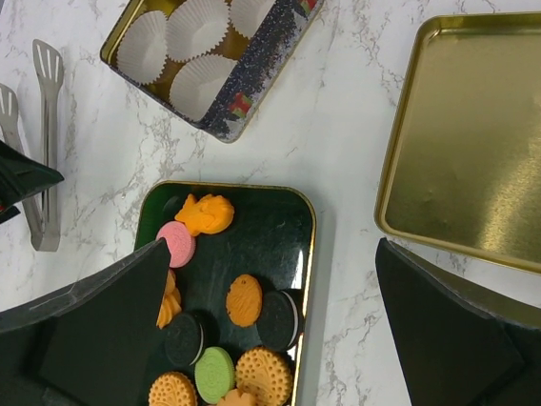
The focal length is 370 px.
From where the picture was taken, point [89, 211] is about 0.44 meters away.
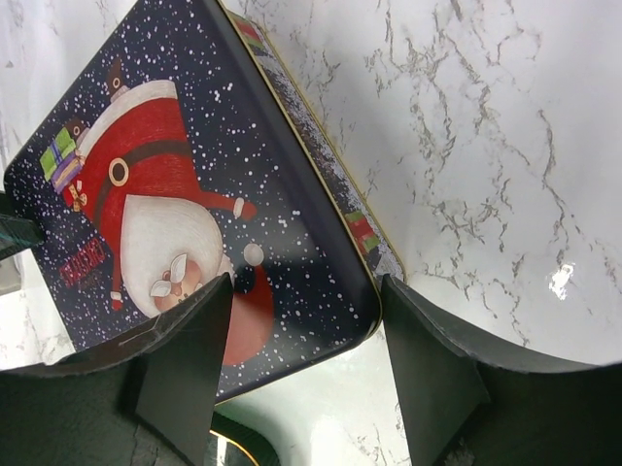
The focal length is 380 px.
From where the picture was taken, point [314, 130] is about 0.17 meters away.
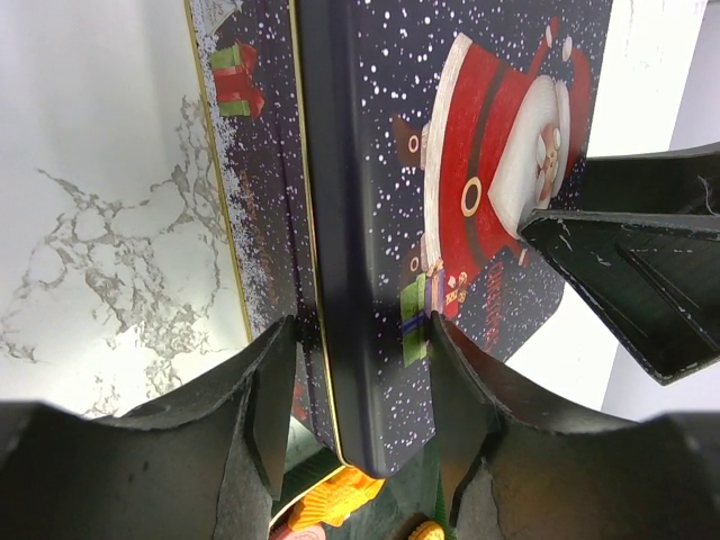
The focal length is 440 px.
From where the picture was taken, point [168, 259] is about 0.15 meters away.
